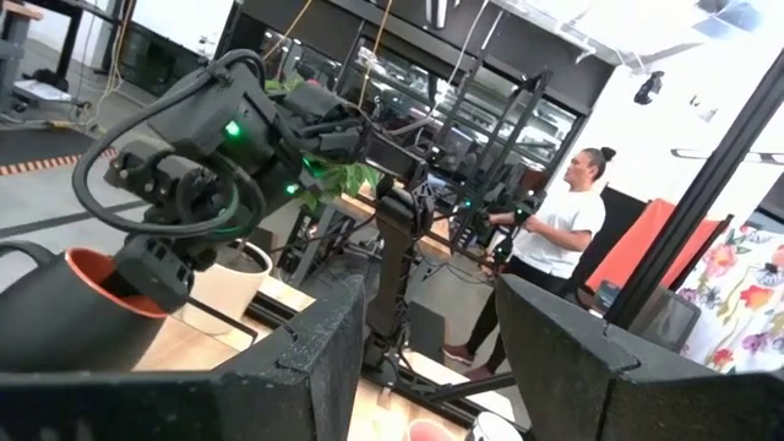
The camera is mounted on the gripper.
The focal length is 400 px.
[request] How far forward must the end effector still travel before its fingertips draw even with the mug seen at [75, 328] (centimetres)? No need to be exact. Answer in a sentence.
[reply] The axial distance from the jaws to the mug seen at [75, 328] is 12 centimetres.
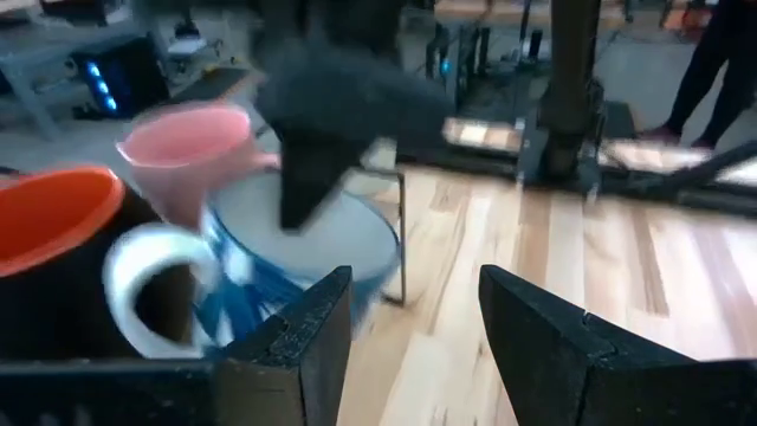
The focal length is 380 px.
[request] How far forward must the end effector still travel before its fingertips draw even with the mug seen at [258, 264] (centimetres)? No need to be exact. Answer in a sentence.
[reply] The axial distance from the jaws to the mug seen at [258, 264] is 3 centimetres.
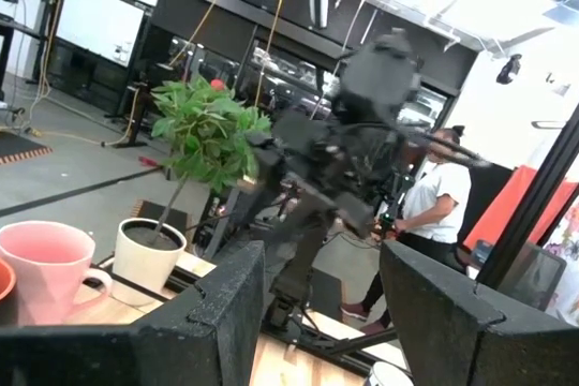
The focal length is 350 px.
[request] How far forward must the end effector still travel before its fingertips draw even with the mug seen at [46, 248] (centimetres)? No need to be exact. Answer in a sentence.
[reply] The axial distance from the jaws to the mug seen at [46, 248] is 25 centimetres.
